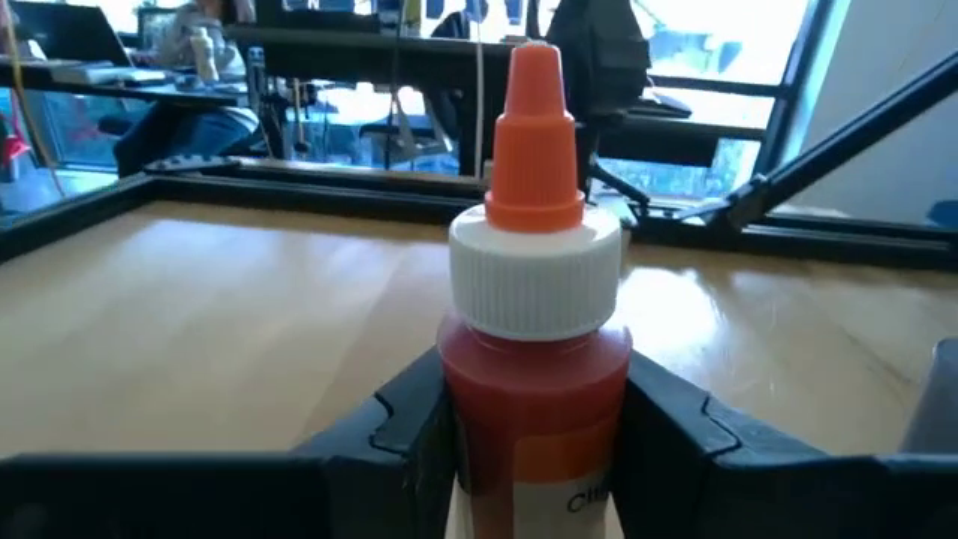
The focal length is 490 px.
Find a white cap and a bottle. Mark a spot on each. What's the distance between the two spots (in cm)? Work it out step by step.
White cap: pixel (533, 279), depth ≈ 6.8 cm
Bottle: pixel (533, 343), depth ≈ 7.4 cm
Gap across the image ≈ 1.0 cm
Depth gap = 7.4 − 6.8 = 0.6 cm
Distance = √(gap across the image² + depth gap²) = √(1.0² + 0.6²) = 1.2 cm
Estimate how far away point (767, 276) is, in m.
0.370
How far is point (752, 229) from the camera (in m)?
0.410
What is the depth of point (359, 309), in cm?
28.1
